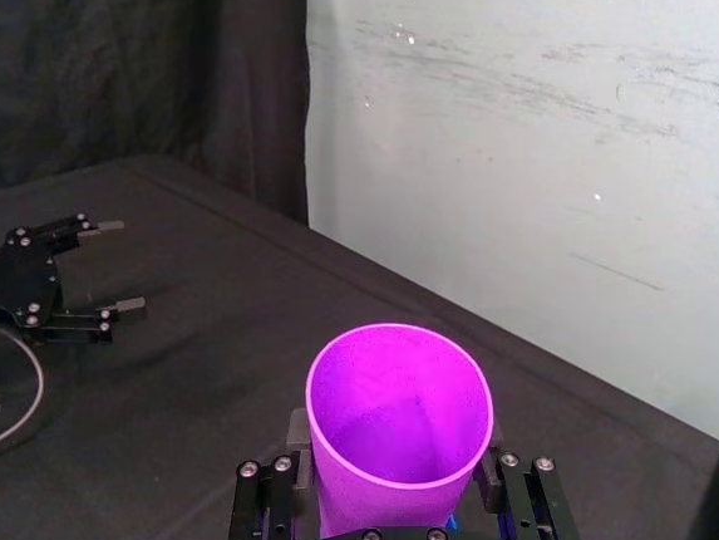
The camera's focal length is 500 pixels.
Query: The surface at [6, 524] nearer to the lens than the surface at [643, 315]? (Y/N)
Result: Y
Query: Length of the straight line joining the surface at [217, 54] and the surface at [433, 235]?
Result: about 45.6 cm
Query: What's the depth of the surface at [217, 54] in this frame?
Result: about 78.8 cm
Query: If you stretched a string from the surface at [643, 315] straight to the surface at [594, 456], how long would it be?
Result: about 34.9 cm
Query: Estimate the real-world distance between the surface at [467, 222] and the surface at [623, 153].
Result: about 25.4 cm
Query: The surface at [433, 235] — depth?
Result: about 84.0 cm
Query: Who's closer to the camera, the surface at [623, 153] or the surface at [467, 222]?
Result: the surface at [623, 153]
